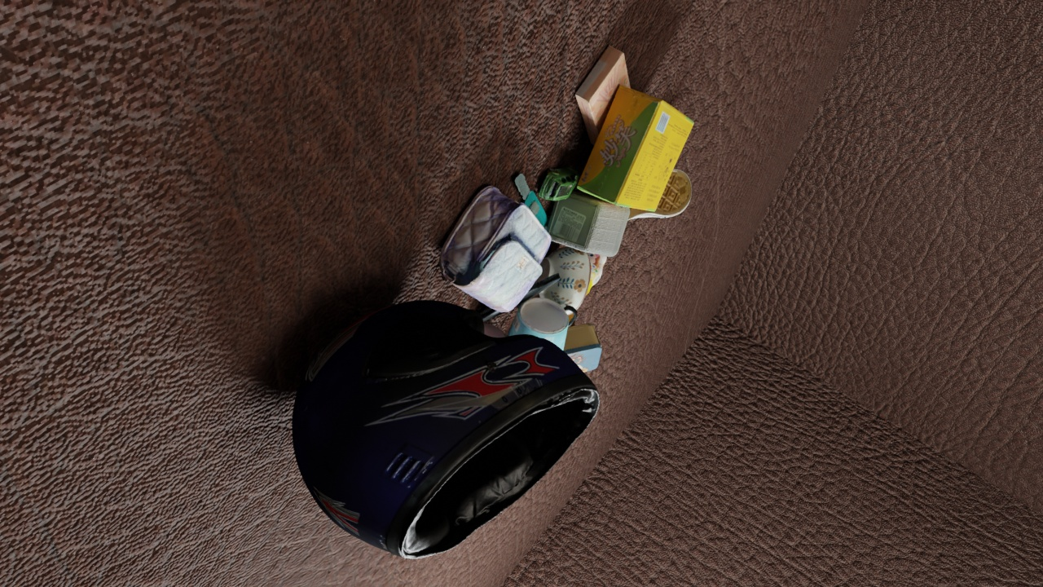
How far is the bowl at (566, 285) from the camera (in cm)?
122.9
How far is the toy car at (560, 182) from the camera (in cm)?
108.3
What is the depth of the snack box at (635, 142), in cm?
112.3
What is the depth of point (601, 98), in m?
1.048
